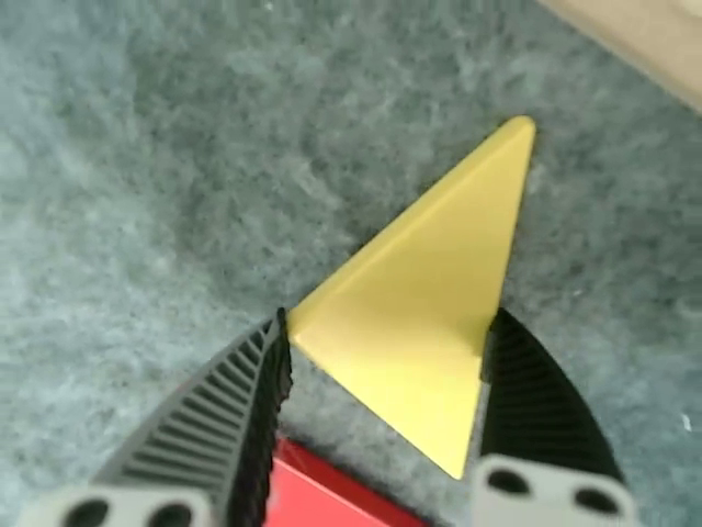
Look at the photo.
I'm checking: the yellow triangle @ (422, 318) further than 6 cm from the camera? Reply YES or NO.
YES.
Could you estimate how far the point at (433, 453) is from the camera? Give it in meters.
Its depth is about 0.134 m.
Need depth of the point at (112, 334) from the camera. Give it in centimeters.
Maybe 12.9 cm.
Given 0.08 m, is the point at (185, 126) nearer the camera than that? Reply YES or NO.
NO.
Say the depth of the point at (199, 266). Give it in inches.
It's about 4.8 in away.
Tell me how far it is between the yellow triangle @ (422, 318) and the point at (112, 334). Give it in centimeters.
Roughly 8.0 cm in a straight line.
